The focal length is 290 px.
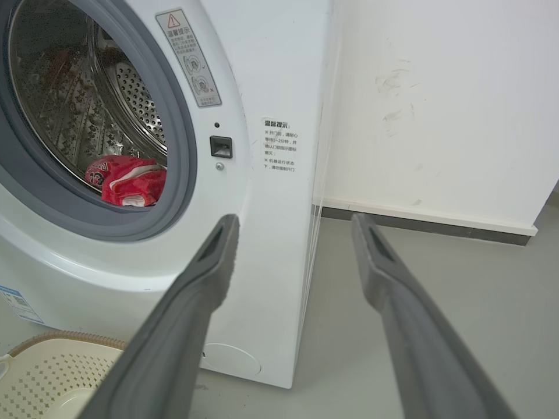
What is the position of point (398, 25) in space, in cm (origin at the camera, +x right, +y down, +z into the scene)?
(28.8, -44.5, 66.5)

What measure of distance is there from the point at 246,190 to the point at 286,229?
6.1 centimetres

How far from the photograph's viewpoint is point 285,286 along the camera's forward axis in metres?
0.369

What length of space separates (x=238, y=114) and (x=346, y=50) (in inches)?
23.33

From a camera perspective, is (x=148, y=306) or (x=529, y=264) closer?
(x=148, y=306)

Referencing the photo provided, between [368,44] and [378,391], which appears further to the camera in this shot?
[368,44]

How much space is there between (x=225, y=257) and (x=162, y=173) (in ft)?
1.544

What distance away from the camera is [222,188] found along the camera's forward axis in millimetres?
328

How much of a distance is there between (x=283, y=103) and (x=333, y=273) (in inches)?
25.44

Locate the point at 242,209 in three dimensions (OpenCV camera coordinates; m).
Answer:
(-0.041, -0.001, 0.318)

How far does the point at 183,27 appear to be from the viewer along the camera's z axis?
0.242 metres

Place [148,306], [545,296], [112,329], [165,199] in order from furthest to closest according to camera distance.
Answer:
[545,296]
[112,329]
[148,306]
[165,199]

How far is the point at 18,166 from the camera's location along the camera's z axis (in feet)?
1.385

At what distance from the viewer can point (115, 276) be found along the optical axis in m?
0.465

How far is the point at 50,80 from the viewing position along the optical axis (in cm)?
57.4

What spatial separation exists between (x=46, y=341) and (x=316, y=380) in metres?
0.488

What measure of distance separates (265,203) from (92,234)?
29.4 centimetres

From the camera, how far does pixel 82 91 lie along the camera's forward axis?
2.156 feet

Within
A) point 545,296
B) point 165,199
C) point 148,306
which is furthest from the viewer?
point 545,296

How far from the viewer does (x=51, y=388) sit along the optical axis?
0.505 metres

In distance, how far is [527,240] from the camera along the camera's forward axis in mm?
874

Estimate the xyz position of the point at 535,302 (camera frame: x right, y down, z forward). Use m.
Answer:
(0.680, 0.249, 0.711)
